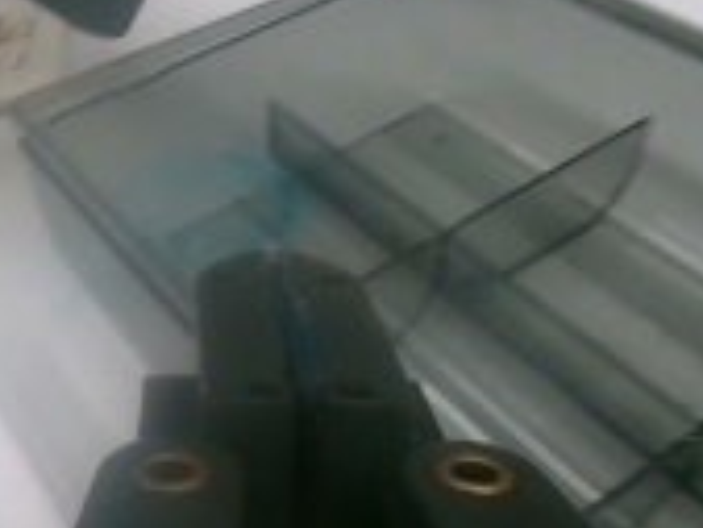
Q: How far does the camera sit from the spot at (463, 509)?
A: The camera is 2.6in from the spot at (463, 509).
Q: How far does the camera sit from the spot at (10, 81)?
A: The camera is 10.5in from the spot at (10, 81).
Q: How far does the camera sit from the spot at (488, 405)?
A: The camera is 7.3in from the spot at (488, 405).
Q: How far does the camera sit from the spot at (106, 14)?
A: The camera is 8.2in from the spot at (106, 14).
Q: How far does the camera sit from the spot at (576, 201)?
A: The camera is 9.1in from the spot at (576, 201).
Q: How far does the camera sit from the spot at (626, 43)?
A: The camera is 11.1in from the spot at (626, 43).
